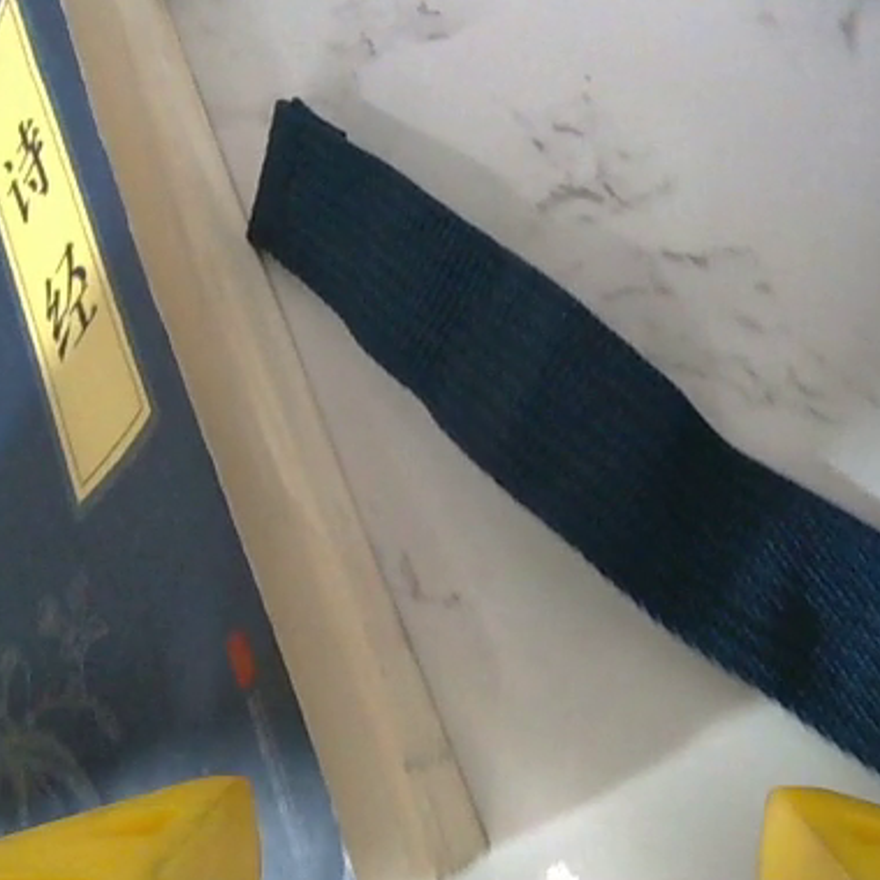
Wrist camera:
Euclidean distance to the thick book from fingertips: 9 centimeters
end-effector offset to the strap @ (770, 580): 3 centimeters to the right / 2 centimeters up / 2 centimeters forward
